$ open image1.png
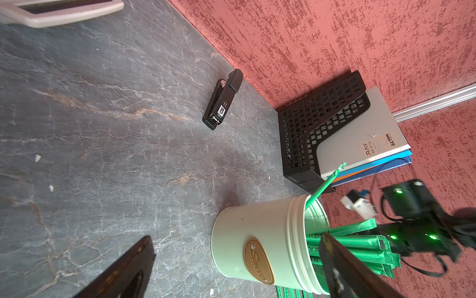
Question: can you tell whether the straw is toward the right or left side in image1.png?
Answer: Right

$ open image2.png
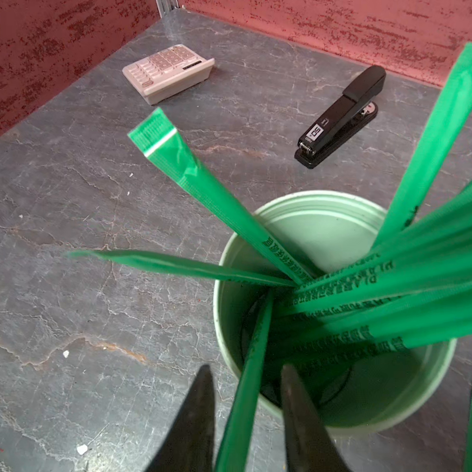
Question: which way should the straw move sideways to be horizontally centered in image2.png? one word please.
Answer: Right

